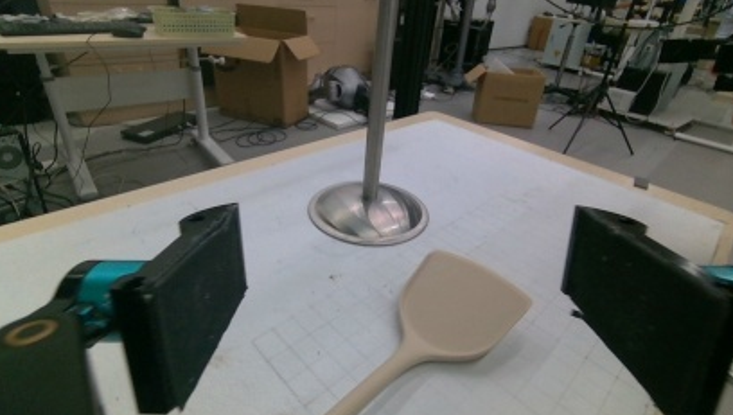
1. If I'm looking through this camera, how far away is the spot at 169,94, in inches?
Estimated at 74.7 inches.
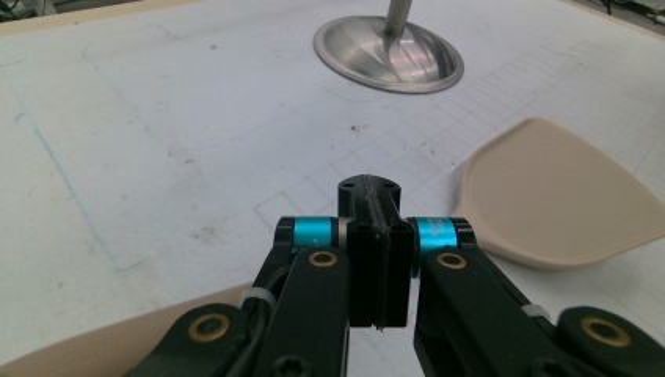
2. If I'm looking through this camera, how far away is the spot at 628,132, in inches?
Estimated at 11.6 inches.
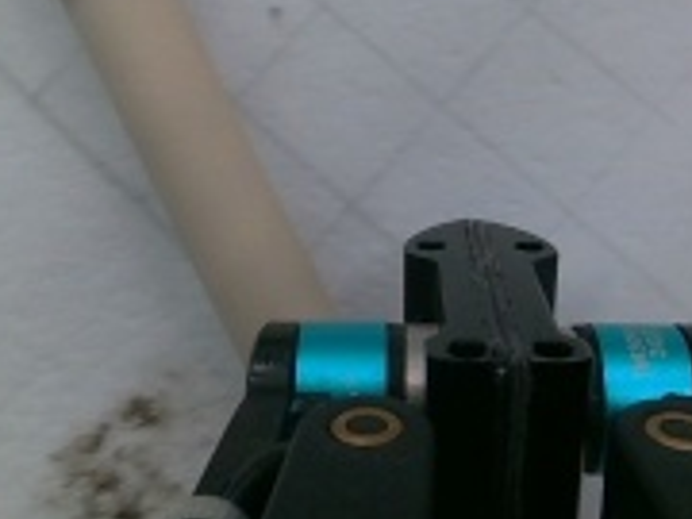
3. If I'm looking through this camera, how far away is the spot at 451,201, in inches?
Estimated at 4.7 inches.
